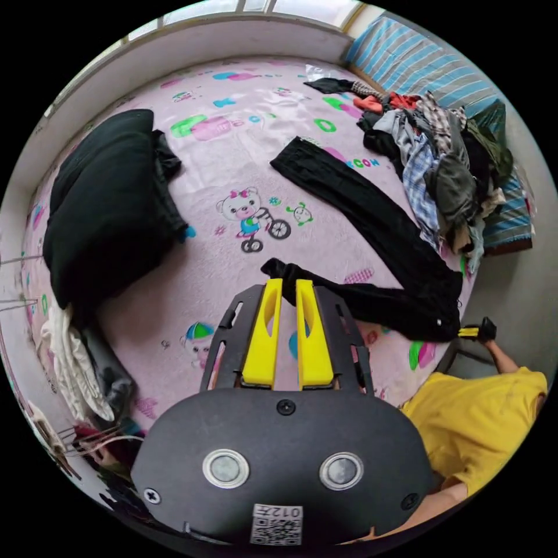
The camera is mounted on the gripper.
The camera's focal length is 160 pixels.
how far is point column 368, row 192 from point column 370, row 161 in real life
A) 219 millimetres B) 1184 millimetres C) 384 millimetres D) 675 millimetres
A) 219 millimetres

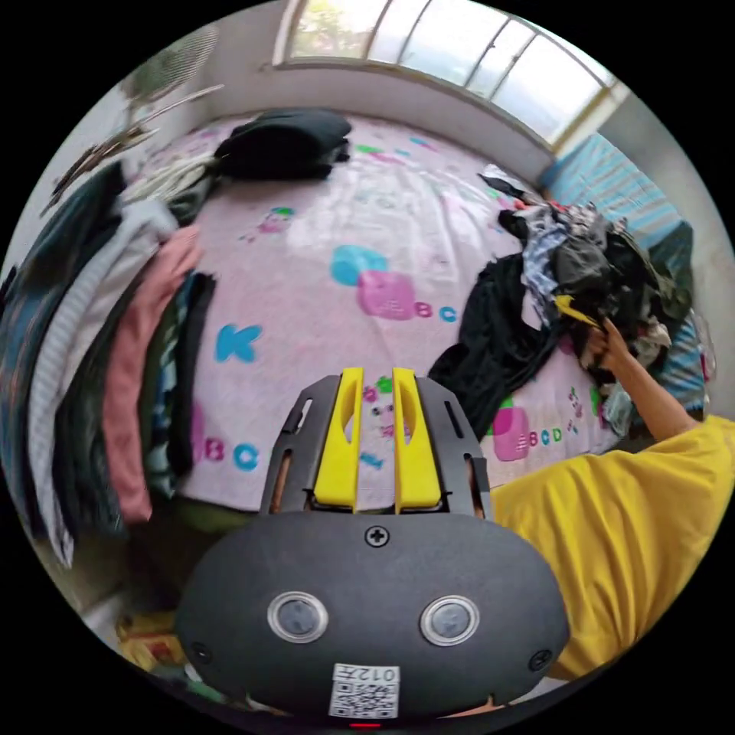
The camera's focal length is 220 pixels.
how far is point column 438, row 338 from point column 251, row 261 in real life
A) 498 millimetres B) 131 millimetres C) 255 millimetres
A) 498 millimetres

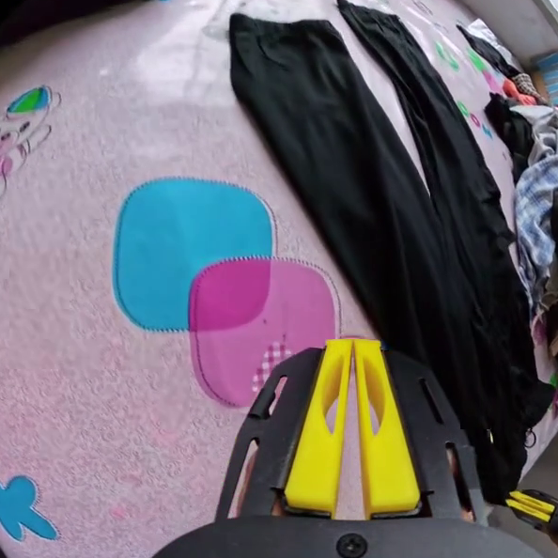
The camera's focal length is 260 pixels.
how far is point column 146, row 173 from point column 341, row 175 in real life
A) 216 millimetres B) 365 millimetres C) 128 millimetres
A) 216 millimetres

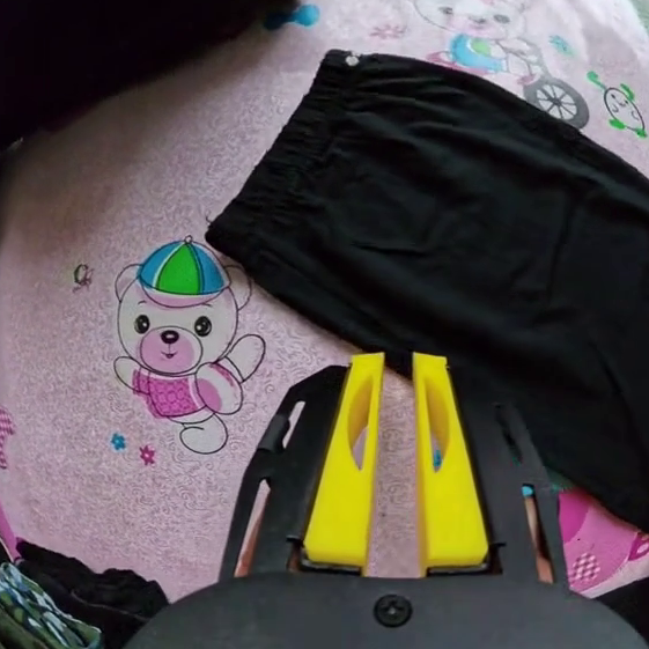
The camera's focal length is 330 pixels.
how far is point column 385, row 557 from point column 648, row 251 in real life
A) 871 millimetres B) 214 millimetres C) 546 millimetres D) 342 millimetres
D) 342 millimetres

